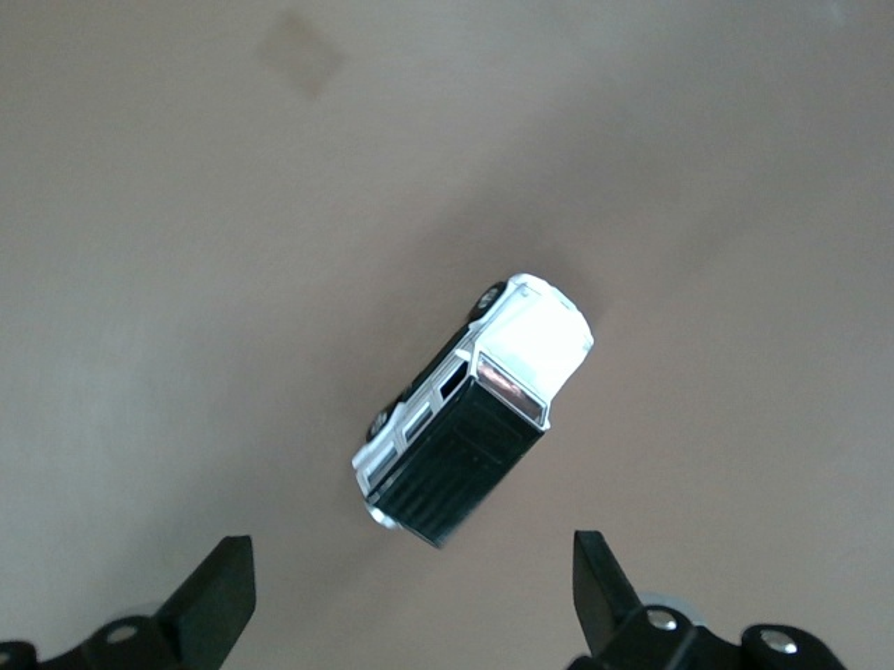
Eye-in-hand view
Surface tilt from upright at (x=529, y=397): 32 degrees
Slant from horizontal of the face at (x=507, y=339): 11 degrees
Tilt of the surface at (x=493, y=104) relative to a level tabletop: 0 degrees
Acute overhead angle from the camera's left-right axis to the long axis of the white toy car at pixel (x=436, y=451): 49 degrees
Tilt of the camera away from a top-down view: 17 degrees
